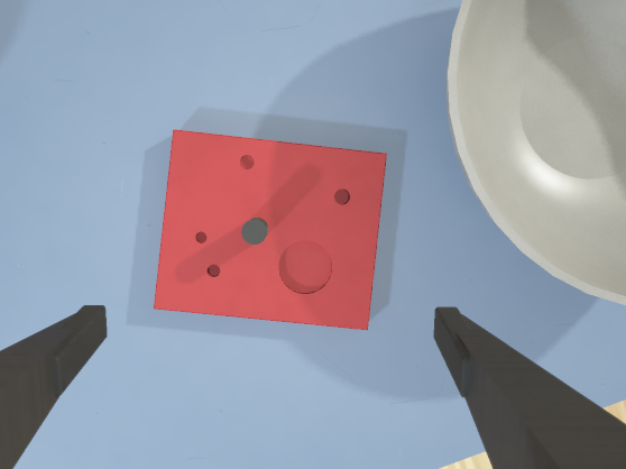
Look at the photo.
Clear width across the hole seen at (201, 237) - 0.5 centimetres
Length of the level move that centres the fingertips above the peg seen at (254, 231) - 2.1 centimetres
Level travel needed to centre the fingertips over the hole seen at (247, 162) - 4.9 centimetres
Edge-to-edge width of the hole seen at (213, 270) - 0.5 centimetres
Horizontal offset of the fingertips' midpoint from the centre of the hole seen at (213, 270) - 2.6 centimetres
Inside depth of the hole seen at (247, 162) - 0.3 centimetres
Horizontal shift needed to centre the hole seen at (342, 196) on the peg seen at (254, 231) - 3.8 centimetres
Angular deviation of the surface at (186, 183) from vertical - 90°
